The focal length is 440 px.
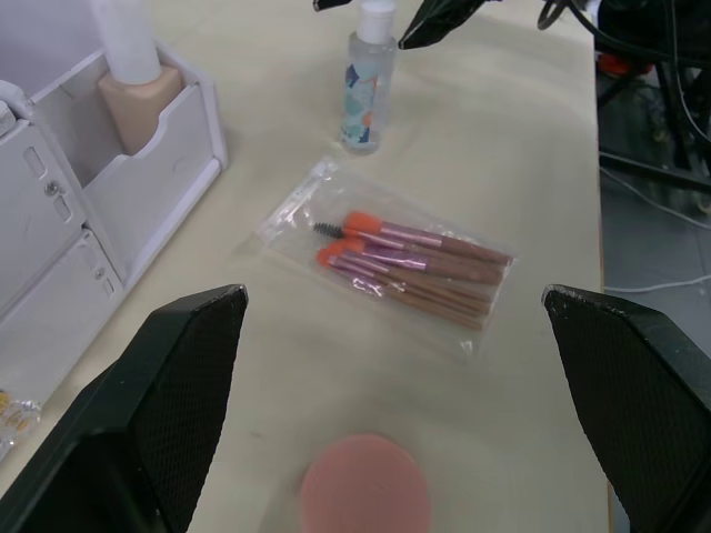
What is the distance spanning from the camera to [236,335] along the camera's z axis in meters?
0.094

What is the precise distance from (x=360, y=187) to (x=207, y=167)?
0.354 feet

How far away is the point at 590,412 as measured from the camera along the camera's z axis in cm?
8.2

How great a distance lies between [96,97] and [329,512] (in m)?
0.223

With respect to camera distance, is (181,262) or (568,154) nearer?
(181,262)

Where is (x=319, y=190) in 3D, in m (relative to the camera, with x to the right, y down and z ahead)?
(-0.026, -0.054, 0.318)

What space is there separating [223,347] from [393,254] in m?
0.197

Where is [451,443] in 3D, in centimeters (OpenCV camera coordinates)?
(4.7, 8.6, 21.1)

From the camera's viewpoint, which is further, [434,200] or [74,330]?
[434,200]

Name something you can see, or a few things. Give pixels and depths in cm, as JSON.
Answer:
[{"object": "pink compact", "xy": [364, 500], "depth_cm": 18.2}]

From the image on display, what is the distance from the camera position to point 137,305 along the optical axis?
0.788ft

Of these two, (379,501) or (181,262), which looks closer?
(379,501)

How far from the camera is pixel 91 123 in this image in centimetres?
21.5

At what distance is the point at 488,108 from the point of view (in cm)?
40.4

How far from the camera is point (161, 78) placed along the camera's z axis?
24.4cm

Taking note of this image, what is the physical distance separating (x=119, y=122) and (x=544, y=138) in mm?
330

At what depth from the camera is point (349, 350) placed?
24.0 centimetres

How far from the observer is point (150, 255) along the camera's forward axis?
243 mm
